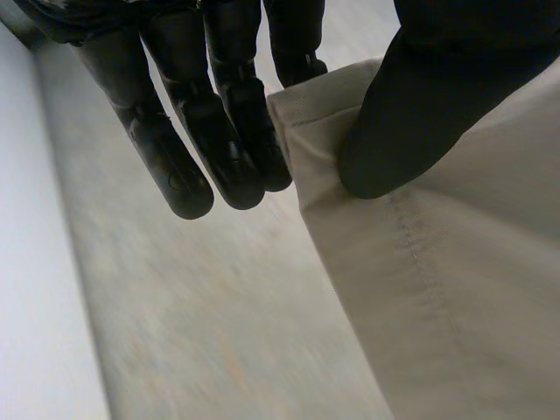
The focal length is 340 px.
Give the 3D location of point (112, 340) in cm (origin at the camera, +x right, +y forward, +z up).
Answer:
(-31.6, 64.0, -24.0)

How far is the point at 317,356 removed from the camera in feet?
1.834

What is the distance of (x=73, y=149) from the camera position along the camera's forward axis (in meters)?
0.877

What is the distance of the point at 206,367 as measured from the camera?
585mm

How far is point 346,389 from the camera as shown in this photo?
530 mm

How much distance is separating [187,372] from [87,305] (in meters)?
0.258

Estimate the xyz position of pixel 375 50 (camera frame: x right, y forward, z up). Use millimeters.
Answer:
(237, 851, 406)

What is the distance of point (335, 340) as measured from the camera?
0.564 m

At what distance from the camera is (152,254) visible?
2.308ft

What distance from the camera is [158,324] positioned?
25.05 inches

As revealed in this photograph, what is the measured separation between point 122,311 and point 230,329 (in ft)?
0.743

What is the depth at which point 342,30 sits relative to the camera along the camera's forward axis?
0.905m

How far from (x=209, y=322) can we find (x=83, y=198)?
1.466ft

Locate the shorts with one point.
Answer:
(455, 298)

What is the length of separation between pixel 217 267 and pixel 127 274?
0.633ft

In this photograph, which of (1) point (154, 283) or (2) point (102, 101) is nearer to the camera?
(1) point (154, 283)

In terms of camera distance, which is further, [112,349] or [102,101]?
[102,101]
